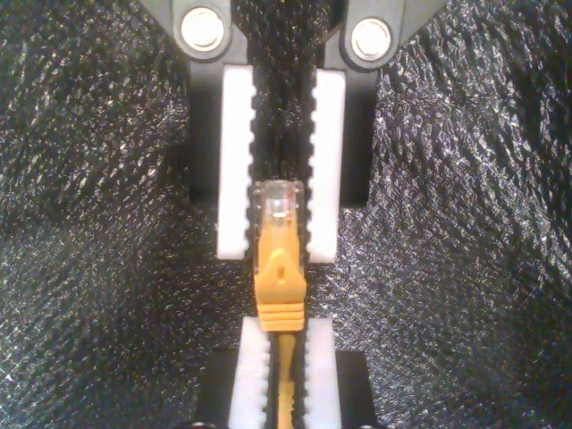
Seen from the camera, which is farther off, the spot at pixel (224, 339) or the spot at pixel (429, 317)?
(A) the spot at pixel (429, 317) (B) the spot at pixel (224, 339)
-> A
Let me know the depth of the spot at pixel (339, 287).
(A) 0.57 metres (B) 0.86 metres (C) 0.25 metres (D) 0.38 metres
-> D
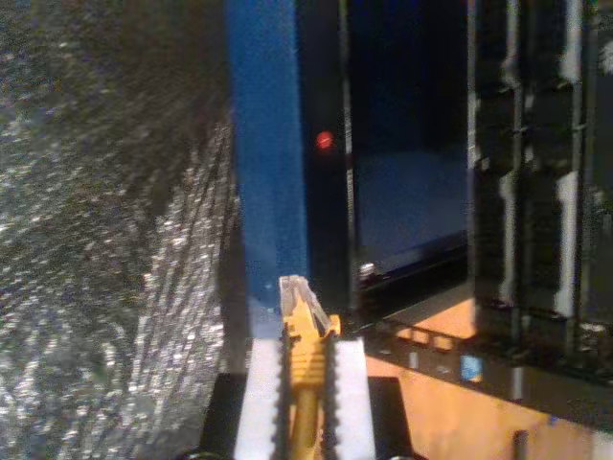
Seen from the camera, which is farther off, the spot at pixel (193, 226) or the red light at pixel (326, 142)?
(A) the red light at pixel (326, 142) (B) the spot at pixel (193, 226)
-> A
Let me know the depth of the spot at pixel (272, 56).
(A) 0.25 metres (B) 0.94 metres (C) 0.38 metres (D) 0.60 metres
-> C
